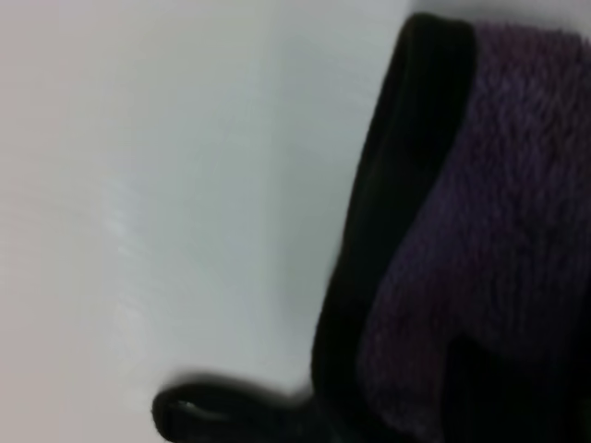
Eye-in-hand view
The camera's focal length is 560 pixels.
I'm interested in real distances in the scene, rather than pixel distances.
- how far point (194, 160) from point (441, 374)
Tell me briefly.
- Around 2.9 inches.
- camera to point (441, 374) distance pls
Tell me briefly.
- 5.0 inches, roughly.
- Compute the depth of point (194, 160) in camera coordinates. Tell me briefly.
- Depth: 5.1 inches.
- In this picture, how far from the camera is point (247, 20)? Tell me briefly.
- Approximately 4.5 inches.
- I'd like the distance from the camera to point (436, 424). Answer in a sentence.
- It's about 5.2 inches away.
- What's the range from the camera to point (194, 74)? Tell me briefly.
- Roughly 4.8 inches.
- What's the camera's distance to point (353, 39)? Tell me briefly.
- 4.4 inches.
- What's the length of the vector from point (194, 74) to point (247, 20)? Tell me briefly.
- 0.6 inches
